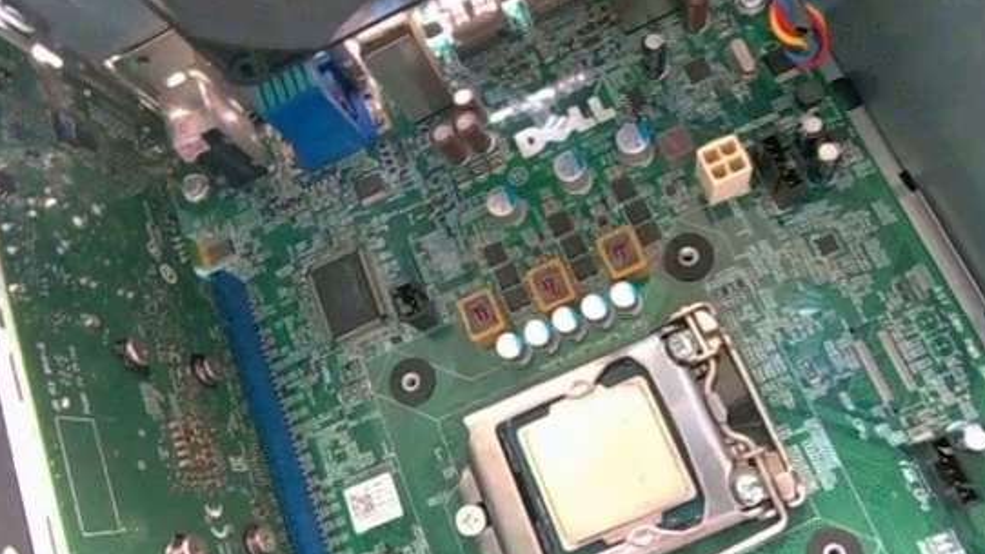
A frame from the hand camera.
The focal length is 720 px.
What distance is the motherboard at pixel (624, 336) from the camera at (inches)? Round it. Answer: About 7 inches.
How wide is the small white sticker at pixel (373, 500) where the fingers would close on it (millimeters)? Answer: About 13 millimeters.
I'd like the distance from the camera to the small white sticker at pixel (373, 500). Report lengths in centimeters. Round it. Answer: About 18 centimeters.
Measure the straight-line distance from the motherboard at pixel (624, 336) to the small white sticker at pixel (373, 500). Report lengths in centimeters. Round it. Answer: About 7 centimeters.
